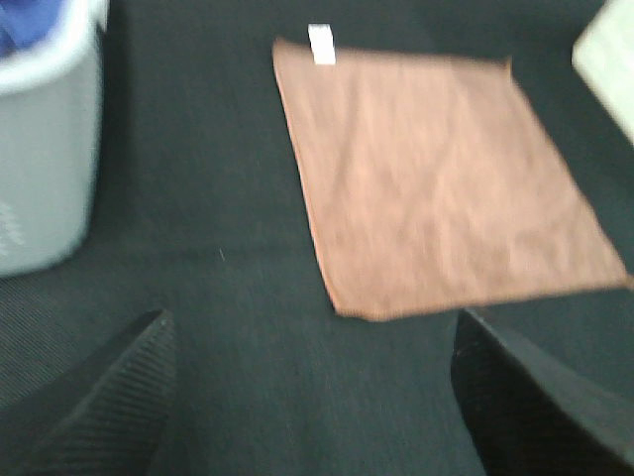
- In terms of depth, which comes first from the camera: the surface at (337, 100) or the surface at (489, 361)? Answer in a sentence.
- The closer one is the surface at (489, 361).
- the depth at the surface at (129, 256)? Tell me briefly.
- Roughly 14.4 in from the viewpoint.
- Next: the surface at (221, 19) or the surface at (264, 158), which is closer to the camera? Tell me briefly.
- The surface at (264, 158), it seems.
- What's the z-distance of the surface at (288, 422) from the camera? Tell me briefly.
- Looks like 13.1 in.
